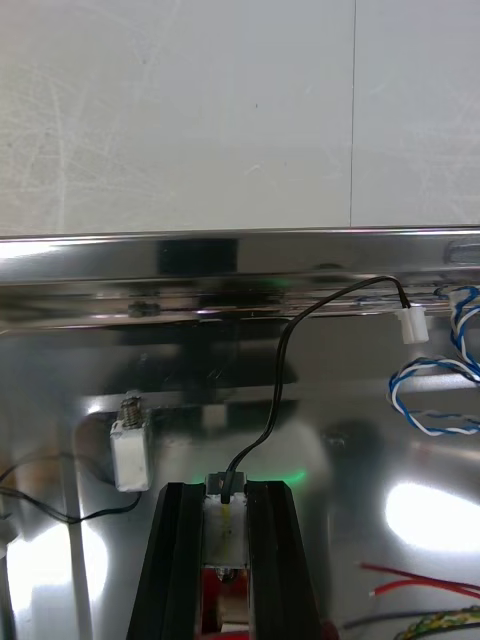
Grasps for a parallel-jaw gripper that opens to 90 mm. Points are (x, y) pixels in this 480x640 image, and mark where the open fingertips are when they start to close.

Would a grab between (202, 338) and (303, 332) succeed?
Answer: No

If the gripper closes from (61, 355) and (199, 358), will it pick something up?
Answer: No

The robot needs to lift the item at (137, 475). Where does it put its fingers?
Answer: [[82, 445], [184, 437]]

